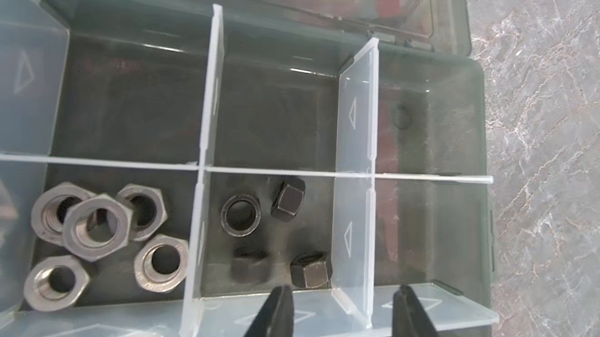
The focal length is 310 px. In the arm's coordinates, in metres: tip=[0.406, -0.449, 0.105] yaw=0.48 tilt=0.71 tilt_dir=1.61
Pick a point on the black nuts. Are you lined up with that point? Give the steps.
Black nuts: pixel (240, 216)
Spot straight below the gripper: (285, 251)
Offset right in the picture ≈ -0.026 m
Offset up in the picture ≈ 0.019 m
Picture right, in the arm's axes = (cos(yaw), sin(yaw)) = (cos(0.48), sin(0.48)) = (0.887, 0.462)
Picture up, in the arm's axes = (-sin(yaw), cos(yaw)) = (-0.462, 0.887)
Move = offset right × picture right + offset up × picture up = -0.026 × (0.887, 0.462) + 0.019 × (-0.462, 0.887) = (-0.032, 0.005) m
Goal = tip + move = (0.406, -0.449) + (-0.032, 0.005) = (0.374, -0.444) m
Distance to move = √((-0.032)² + 0.005²) = 0.032 m
Lined up (within 0.02 m)? 0.032 ≥ 0.02, so no
